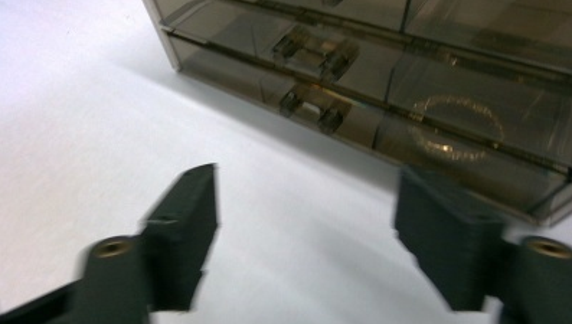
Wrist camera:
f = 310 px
(1) Need to know the nearer one: point column 121, row 104 or point column 28, row 218.
Solution: point column 28, row 218
(2) what depth is point column 431, row 203 at
(in metres)
Solution: 0.080 m
(3) Point column 267, row 127: more than 0.32 m from the lens or not?
Solution: no
(4) Guess how far point column 100, row 51 is from the lens. (in metres)
Solution: 0.253 m
(5) Along the viewing direction, how far away is point column 310, row 183? (in metres)
Solution: 0.161 m
